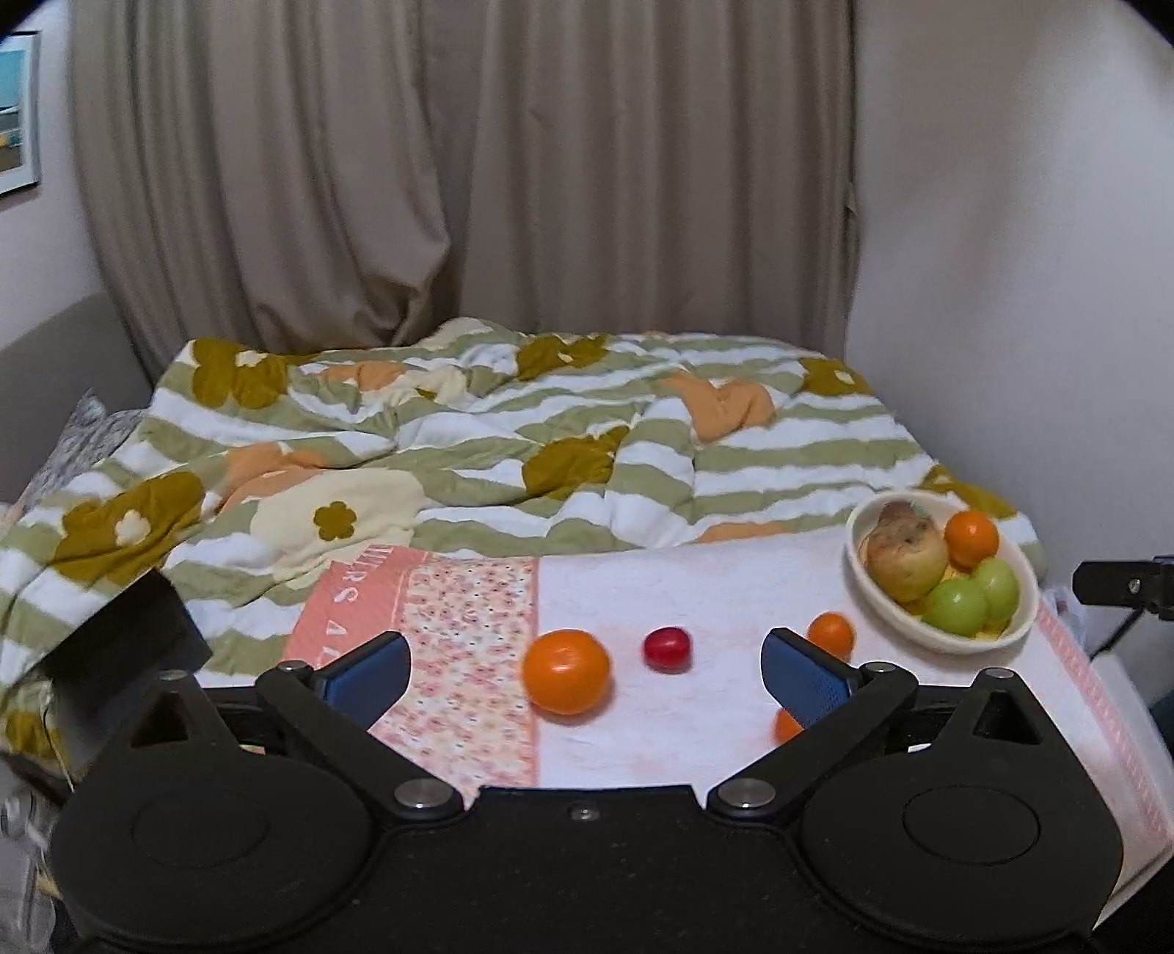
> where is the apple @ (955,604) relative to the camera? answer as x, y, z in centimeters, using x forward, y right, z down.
(34.2, 27.9, 7.0)
